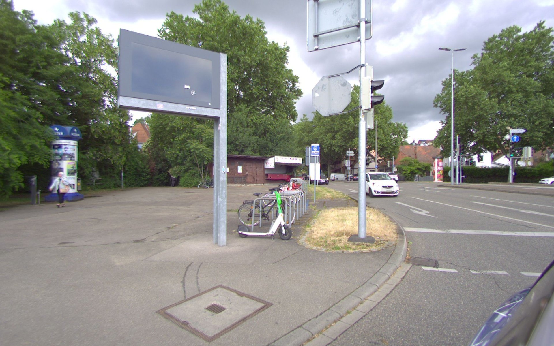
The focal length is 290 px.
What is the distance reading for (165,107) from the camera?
17.1ft

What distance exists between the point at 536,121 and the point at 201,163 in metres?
38.1

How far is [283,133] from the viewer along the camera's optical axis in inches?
1256

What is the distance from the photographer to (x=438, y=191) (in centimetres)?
1915

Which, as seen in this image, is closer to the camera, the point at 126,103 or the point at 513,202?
the point at 126,103

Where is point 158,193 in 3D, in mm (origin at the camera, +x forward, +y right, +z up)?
(20039, -8021, -1620)

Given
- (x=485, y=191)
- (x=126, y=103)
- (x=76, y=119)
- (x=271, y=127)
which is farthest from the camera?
(x=271, y=127)

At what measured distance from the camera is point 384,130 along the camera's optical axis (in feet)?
189

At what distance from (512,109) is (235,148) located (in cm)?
3409

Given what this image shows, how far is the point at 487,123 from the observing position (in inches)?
1431

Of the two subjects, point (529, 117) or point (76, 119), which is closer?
point (76, 119)

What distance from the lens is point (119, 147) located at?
2395cm

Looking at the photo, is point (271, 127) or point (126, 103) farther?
point (271, 127)

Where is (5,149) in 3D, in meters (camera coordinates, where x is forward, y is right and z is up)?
(12.49, -11.66, 0.83)

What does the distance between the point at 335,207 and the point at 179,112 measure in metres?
8.39

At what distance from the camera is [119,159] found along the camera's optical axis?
23.2 metres

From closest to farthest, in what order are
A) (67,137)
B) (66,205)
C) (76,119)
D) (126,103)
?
1. (126,103)
2. (66,205)
3. (67,137)
4. (76,119)

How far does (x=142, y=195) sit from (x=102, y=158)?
29.0 ft

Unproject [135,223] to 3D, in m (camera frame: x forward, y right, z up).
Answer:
(8.77, -4.22, -1.57)

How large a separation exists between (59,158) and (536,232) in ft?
67.0

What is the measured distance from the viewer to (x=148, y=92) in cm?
505

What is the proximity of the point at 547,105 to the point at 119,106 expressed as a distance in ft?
144

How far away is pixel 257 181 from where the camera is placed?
2844 centimetres
